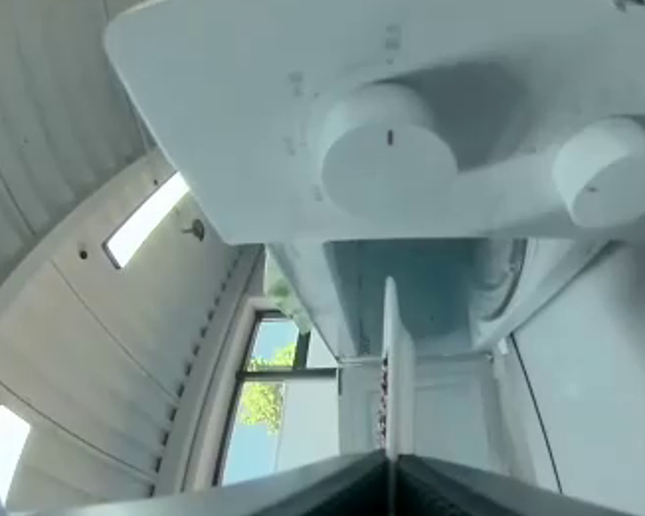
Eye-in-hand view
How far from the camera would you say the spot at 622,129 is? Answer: 0.061m
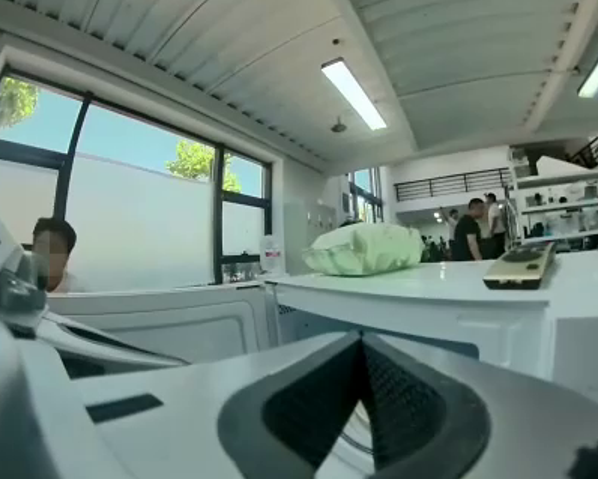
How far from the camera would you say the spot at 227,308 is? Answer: 0.317m
